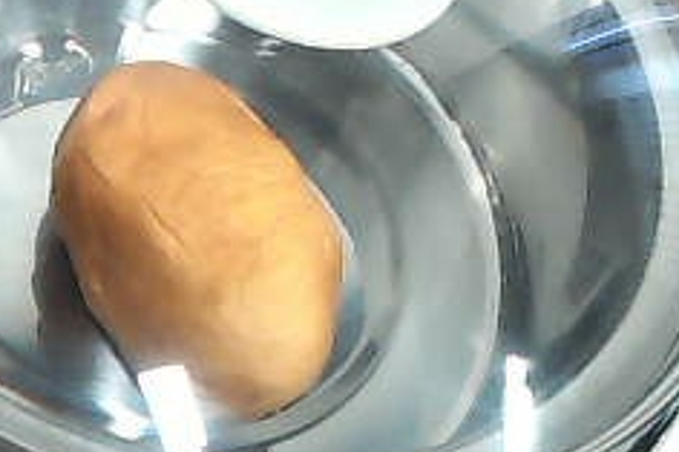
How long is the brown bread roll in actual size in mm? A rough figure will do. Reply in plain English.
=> 87 mm or so.
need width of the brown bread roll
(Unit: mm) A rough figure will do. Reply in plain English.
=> It measures about 61 mm.
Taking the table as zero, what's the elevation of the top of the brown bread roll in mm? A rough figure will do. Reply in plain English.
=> Its top is 106 mm up.
